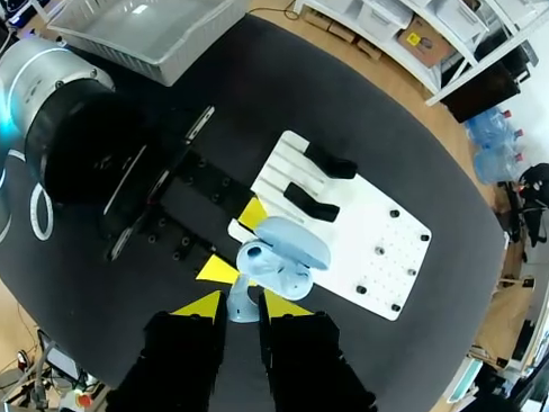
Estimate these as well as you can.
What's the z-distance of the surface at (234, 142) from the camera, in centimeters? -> I'd say 30.2 cm.
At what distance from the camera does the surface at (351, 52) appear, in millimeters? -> I'd say 1297 mm.
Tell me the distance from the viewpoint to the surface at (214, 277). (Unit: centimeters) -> 14.3 cm from the camera.
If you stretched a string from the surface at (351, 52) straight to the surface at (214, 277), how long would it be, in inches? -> The distance is about 66.0 in.
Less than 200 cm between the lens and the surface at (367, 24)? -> Yes
